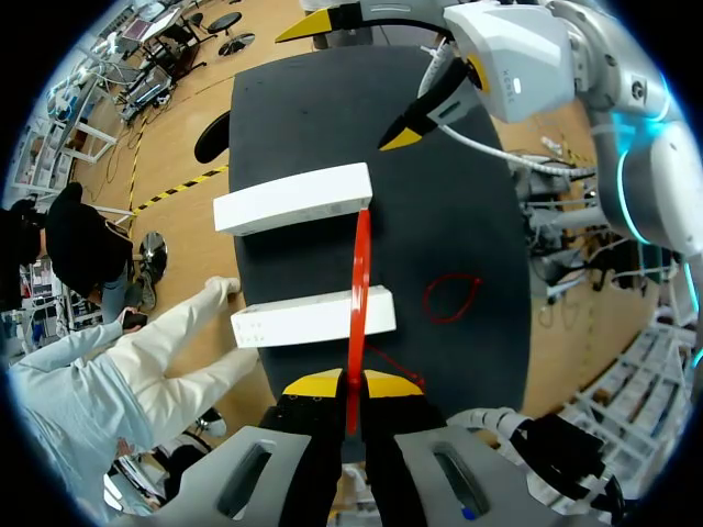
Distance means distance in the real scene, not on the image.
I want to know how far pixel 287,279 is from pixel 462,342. About 41.7 cm, straight-line.
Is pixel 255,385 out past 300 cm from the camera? no
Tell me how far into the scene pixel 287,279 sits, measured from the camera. Somewhere near 46.7 cm.
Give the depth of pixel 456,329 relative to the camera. That's 48.1 cm.
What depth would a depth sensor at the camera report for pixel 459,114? It's roughly 15.9 cm from the lens.
